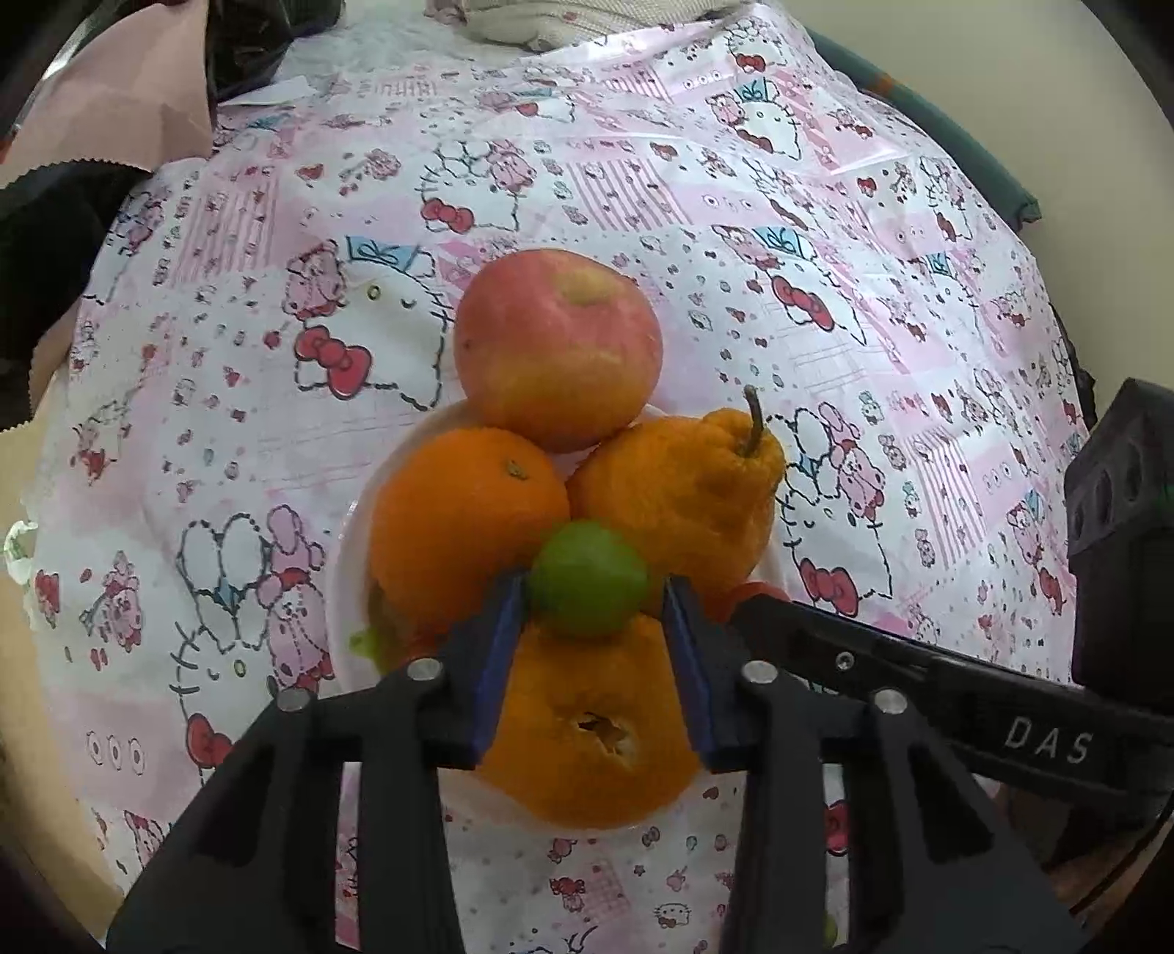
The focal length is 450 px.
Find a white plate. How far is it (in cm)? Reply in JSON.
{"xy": [345, 588], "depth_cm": 15.4}
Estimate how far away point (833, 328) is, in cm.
30.5
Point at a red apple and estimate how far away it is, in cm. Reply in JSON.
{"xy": [558, 346], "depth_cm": 14.0}
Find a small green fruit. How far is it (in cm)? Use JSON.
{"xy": [588, 577], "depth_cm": 11.3}
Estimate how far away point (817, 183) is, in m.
0.457
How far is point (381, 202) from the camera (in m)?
0.268
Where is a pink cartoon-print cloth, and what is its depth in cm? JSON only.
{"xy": [808, 257], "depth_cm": 34.6}
